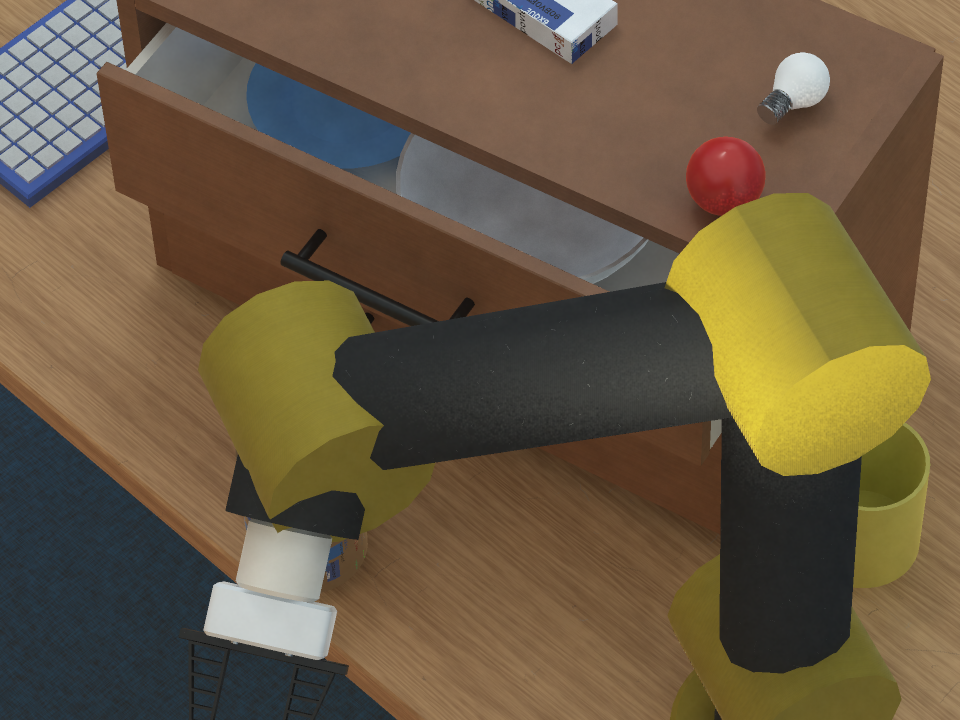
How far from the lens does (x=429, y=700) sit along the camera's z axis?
243.9 centimetres

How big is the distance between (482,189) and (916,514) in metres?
0.372

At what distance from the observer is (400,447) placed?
83.47 inches

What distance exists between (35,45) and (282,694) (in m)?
0.728

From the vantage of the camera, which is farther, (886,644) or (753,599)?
(886,644)

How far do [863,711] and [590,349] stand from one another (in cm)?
37.5

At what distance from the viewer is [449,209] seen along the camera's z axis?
2471mm

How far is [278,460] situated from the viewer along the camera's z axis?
2.118 m

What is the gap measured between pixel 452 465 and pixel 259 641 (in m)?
0.420

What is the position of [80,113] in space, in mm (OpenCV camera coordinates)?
(-304, -188, 2737)

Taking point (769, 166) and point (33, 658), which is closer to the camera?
point (769, 166)

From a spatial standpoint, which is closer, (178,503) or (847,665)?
(847,665)

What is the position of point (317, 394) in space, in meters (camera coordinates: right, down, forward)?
(-0.096, 0.020, 2.122)

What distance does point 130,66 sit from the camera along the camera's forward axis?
7.991ft

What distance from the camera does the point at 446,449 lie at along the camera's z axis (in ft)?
6.931

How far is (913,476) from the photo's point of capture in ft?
8.130

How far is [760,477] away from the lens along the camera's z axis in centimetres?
207.9
